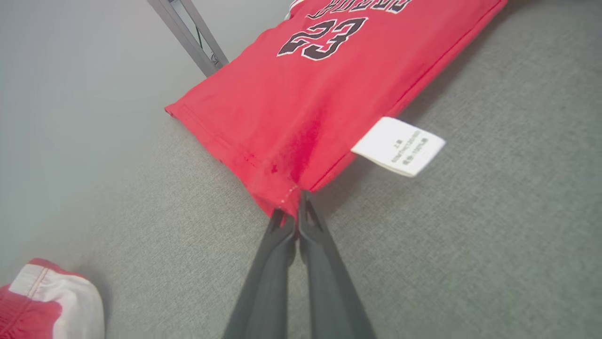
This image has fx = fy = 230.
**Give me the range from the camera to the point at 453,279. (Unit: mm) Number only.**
124

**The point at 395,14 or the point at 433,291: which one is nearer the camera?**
point at 433,291

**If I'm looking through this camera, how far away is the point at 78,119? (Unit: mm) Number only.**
457

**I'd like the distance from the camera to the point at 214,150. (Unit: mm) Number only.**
196

